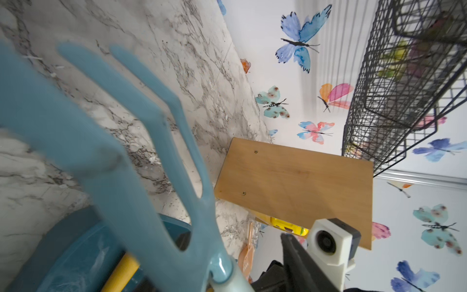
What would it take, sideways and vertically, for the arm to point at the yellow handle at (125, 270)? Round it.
0.12 metres left, 0.10 metres down
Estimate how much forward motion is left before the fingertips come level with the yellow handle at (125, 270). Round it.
0.04 metres
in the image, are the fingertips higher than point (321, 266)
yes
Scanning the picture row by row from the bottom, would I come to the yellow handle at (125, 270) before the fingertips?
yes
